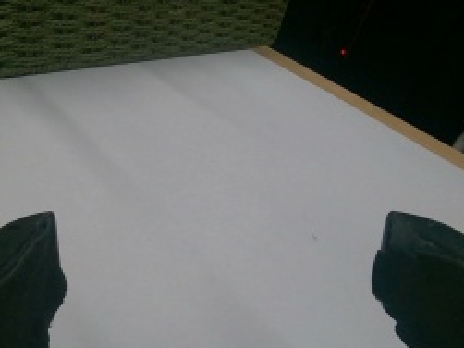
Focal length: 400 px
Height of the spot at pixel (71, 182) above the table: 0 mm
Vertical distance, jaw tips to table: 86 mm
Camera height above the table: 162 mm
